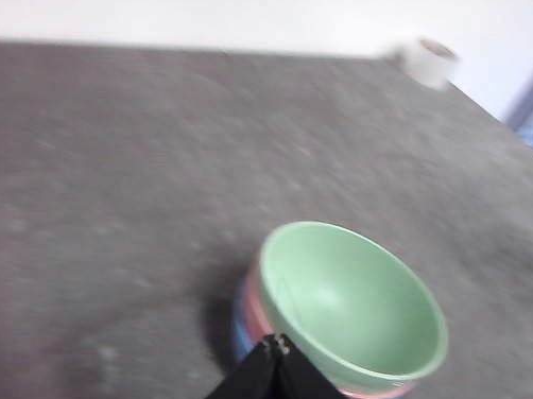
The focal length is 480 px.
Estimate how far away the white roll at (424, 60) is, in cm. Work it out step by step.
True size ≈ 11.0 cm
Endpoints: (405, 51), (450, 73)
Size in pixels = sqrt((450 - 405)^2 + (73 - 51)^2) = 50 px
Distance from the camera = focal length * true size / size in pixels = 480 * 11.0 / 50 = 105.6 cm
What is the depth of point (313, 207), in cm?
61.0
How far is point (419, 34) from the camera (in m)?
1.046
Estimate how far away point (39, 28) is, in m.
0.638
